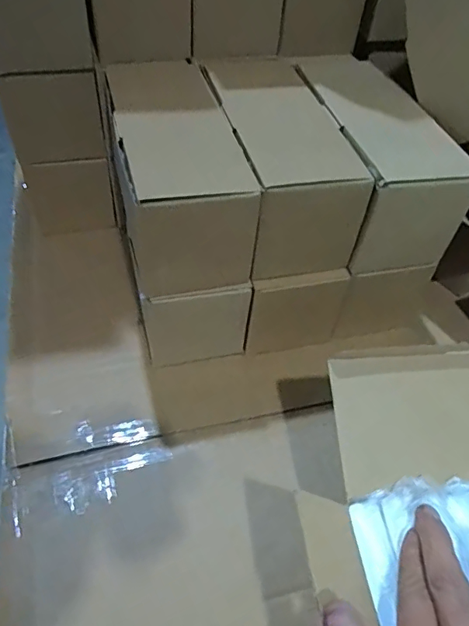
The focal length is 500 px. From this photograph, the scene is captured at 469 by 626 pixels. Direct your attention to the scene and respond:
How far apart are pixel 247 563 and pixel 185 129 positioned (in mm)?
356

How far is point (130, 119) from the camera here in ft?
1.353

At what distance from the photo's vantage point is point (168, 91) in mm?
508

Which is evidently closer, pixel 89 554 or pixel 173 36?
pixel 89 554

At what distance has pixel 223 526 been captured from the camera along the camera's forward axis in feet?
1.279

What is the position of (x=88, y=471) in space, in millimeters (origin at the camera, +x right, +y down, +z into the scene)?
(-120, 130, 406)

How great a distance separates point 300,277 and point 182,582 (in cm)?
26.0

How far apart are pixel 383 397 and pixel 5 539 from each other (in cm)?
30.9

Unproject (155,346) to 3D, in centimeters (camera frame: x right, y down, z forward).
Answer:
(-7.4, 3.2, 46.3)

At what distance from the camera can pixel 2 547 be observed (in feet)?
1.175

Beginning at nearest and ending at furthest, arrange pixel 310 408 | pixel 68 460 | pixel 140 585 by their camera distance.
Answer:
pixel 140 585 < pixel 68 460 < pixel 310 408

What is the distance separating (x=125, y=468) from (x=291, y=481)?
139 millimetres

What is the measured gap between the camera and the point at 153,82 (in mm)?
498

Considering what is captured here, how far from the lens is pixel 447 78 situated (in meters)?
0.452

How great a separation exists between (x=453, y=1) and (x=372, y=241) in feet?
0.704

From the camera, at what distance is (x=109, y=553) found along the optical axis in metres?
0.368

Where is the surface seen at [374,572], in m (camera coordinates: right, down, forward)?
(0.081, 0.150, 0.288)

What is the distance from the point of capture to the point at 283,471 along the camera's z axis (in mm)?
418

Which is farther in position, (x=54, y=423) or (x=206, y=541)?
(x=54, y=423)

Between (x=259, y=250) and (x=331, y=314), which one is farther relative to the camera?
(x=331, y=314)

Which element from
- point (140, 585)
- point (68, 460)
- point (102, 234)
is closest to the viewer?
point (140, 585)

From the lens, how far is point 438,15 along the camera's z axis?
436 mm

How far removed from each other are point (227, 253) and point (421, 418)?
0.208 m
